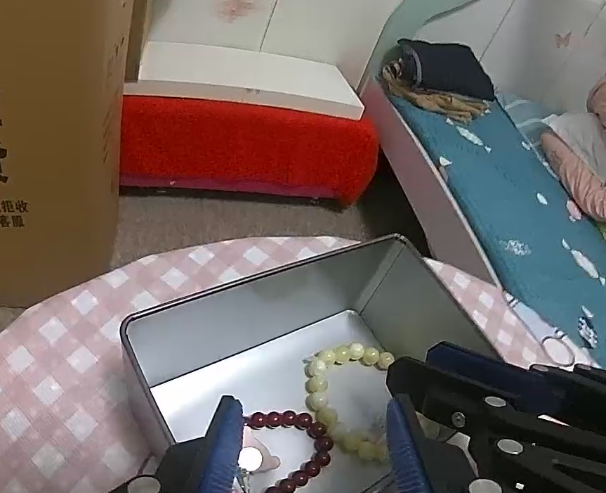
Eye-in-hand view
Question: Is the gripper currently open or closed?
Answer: Open

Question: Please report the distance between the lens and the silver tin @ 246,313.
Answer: ~7.4in

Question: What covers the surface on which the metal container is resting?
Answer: A pink and white checked cloth

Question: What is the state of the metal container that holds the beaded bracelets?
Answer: The metal container is open, with its contents visible.

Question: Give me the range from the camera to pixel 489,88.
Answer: ~50.1in

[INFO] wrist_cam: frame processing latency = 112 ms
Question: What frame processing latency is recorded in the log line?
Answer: 112 ms

